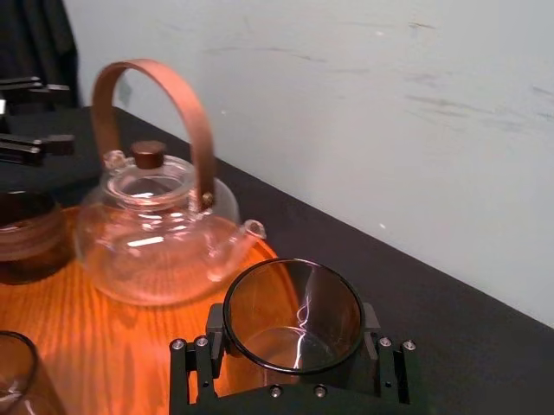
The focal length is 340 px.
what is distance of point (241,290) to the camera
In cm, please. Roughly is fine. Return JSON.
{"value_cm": 18}
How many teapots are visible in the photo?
One teapot.
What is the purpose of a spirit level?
A spirit level is used to check whether a surface is perfectly horizontal or vertical.
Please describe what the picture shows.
A robotic gripper is positioned around a tinted glass cup, near a clear teapot with a curved brown handle that rests on an orange-brown wooden tray on a dark surface beside a pale wall.
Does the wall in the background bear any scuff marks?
Yes, the wall bears several dark scuff marks.
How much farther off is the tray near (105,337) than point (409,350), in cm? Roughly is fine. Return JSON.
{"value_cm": 11}
